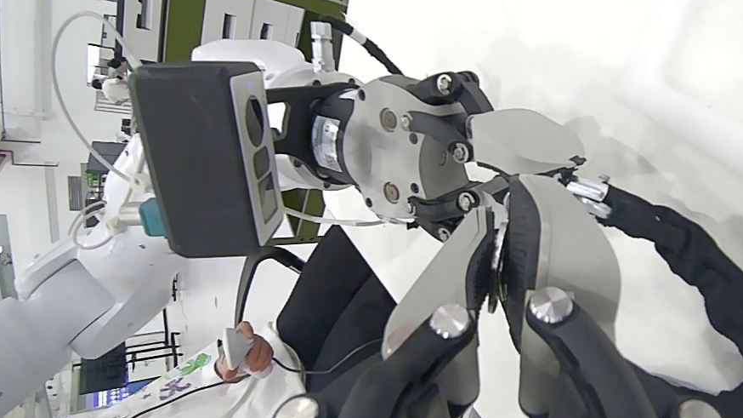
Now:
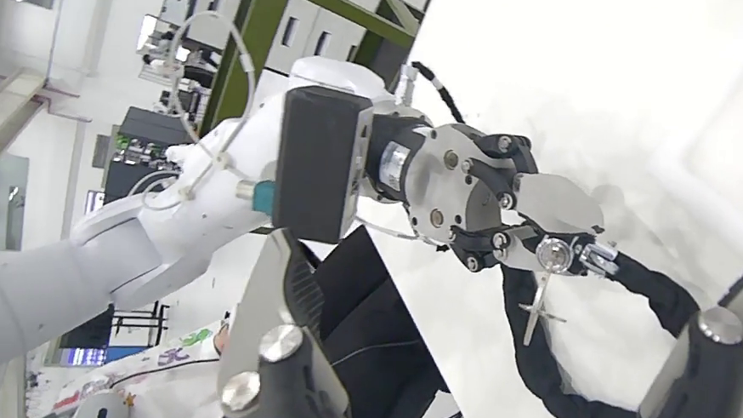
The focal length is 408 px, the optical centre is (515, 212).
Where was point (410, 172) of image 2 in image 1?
[346, 146]
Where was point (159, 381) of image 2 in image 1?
[164, 416]
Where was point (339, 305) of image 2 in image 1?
[331, 306]
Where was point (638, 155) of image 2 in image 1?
[608, 84]
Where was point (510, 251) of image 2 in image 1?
moved
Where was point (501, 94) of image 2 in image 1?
[448, 46]
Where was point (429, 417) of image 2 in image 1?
hidden
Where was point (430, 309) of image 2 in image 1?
hidden
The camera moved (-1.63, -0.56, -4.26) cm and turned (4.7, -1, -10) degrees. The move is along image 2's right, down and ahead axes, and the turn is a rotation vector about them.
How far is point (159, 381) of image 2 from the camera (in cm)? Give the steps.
In image 1: (164, 416)
Lens distortion: too large to triangulate
Estimated depth ≈ 75.2 cm
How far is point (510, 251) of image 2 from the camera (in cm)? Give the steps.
In image 1: it moved, so can't triangulate
Estimated depth ≈ 23.9 cm
